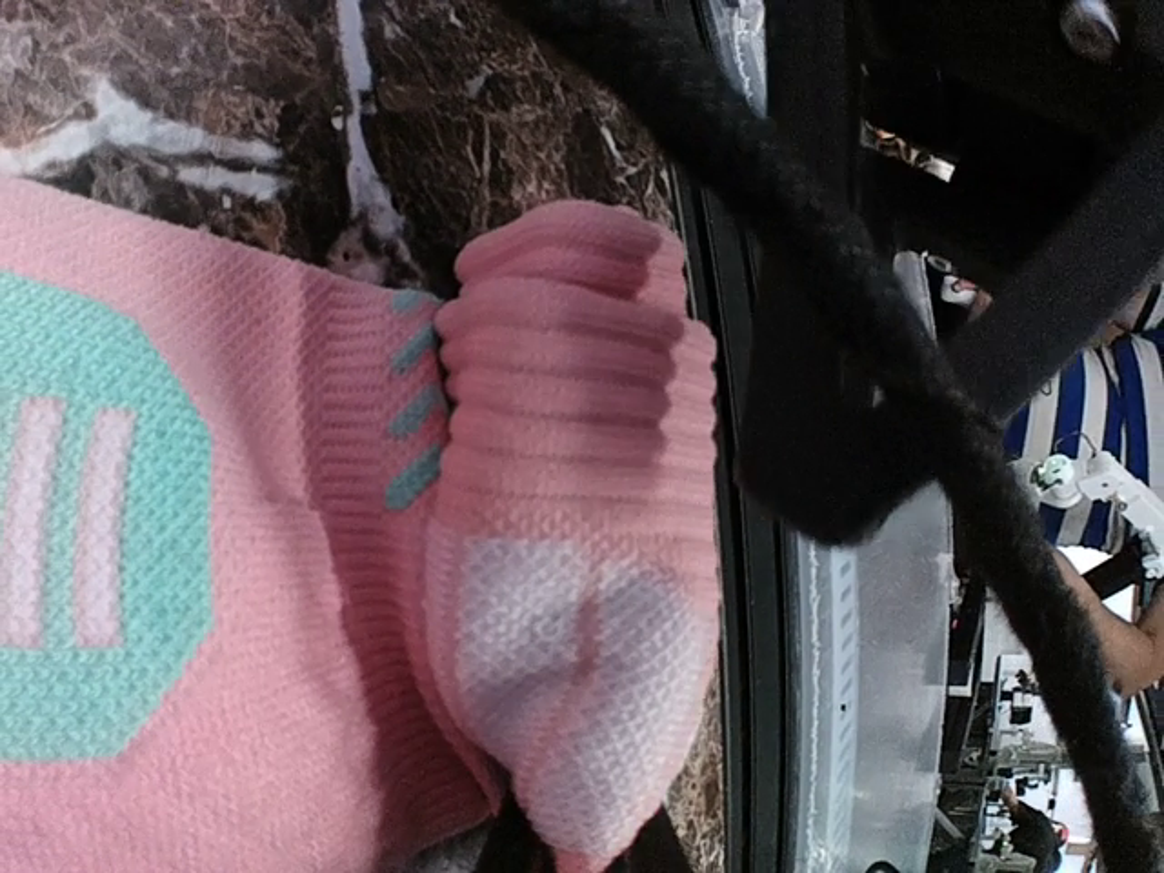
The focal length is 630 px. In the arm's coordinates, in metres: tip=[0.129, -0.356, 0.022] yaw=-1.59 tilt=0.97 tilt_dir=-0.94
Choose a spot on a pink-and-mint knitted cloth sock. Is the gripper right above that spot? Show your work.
Pink-and-mint knitted cloth sock: at (251, 582)
Spot straight below the gripper: (522, 749)
Gap right in the image: about -0.050 m
Gap up in the image: about 0.035 m
Image right, in the arm's axes = (cos(yaw), sin(yaw)) = (cos(-1.59), sin(-1.59)) = (-0.019, -1.000)
Image up, in the arm's axes = (-sin(yaw), cos(yaw)) = (1.000, -0.019)
Move = gap right * image right + gap up * image up = -0.050 * (-0.019, -1.000) + 0.035 * (1.000, -0.019) = (0.036, 0.049) m
Target = tip + move = (0.129, -0.356) + (0.036, 0.049) = (0.165, -0.307) m
Distance to move = sqrt(0.036^2 + 0.049^2) = 0.061 m
Lined up (within 0.02 m)? 0.061 >= 0.02, so no
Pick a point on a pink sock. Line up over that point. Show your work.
Pink sock: at (571, 582)
Spot straight below the gripper: (522, 749)
Gap right in the image: about -0.021 m, ignoring height (the point only appears right of the landing spot because of the viewpoint)
Gap up in the image: about 0.036 m
Image right, in the arm's axes = (cos(yaw), sin(yaw)) = (cos(-1.59), sin(-1.59)) = (-0.019, -1.000)
Image up, in the arm's axes = (-sin(yaw), cos(yaw)) = (1.000, -0.019)
Move = gap right * image right + gap up * image up = -0.021 * (-0.019, -1.000) + 0.036 * (1.000, -0.019) = (0.036, 0.020) m
Target = tip + move = (0.129, -0.356) + (0.036, 0.020) = (0.165, -0.336) m
Distance to move = sqrt(0.036^2 + 0.020^2) = 0.041 m
Lined up already (within 0.02 m)? 0.041 >= 0.02, so no
